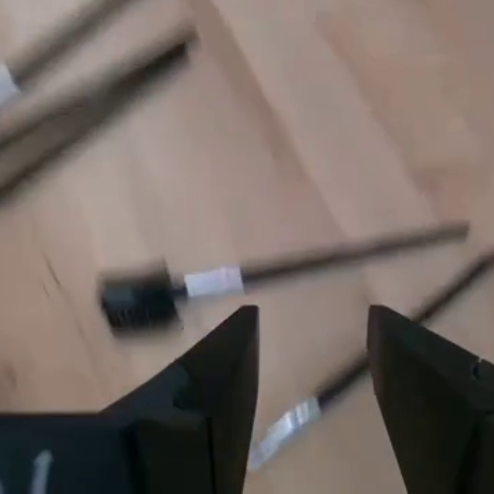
Question: If a robot mixed up left and right and fetched what it thought was the left one of the spoolie-tipped brush at (244,280) and the thinner brush at (346,379) in this image, which would it bring, the spoolie-tipped brush at (244,280) or the thinner brush at (346,379)?
Answer: The thinner brush.

Question: Suppose the robot is aiming for the spoolie-tipped brush at (244,280) but is positioned above the thinner brush at (346,379) by mistake. To fix this, should it move left or right?
Answer: Left.

